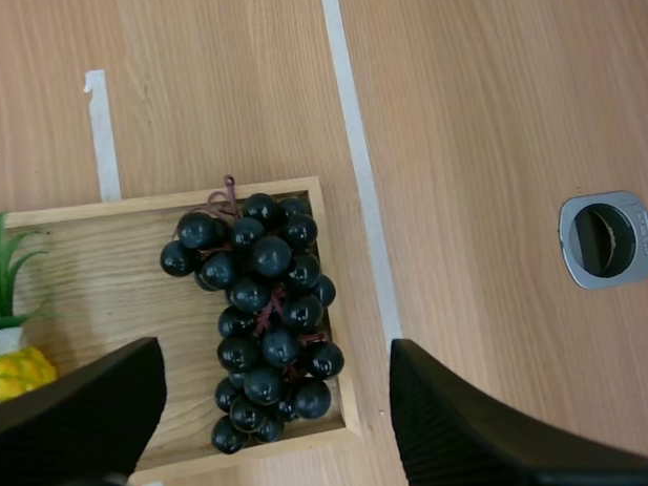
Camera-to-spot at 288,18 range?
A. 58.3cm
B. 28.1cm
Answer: B
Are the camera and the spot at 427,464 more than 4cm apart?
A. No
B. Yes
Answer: B
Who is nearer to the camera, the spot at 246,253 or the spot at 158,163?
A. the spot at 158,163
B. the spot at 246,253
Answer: B
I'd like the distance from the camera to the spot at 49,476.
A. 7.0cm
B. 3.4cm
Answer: A
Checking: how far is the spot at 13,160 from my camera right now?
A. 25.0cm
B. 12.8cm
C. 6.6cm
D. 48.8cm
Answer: A
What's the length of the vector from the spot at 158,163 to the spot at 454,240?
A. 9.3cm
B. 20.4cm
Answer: B
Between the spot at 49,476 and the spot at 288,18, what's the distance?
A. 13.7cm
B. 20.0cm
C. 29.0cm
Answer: C
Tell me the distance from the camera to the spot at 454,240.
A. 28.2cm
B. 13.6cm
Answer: A
